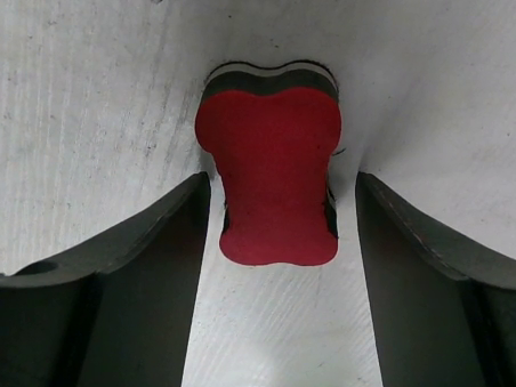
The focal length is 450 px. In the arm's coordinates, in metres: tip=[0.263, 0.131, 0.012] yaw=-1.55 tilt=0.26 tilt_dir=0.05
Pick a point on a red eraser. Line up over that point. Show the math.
Red eraser: pixel (268, 122)
Spot straight below the gripper: (280, 184)
Error right in the image ≈ -0.002 m
Error up in the image ≈ 0.036 m
Image right, in the arm's axes = (cos(yaw), sin(yaw)) = (cos(-1.55), sin(-1.55)) = (0.021, -1.000)
Image up, in the arm's axes = (-sin(yaw), cos(yaw)) = (1.000, 0.021)
Move = error right * image right + error up * image up = -0.002 * (0.021, -1.000) + 0.036 * (1.000, 0.021) = (0.036, 0.003) m
Target = tip + move = (0.263, 0.131) + (0.036, 0.003) = (0.299, 0.134) m
Distance to move = sqrt(0.036^2 + 0.003^2) = 0.036 m
Already lined up (within 0.02 m)? 0.036 >= 0.02, so no
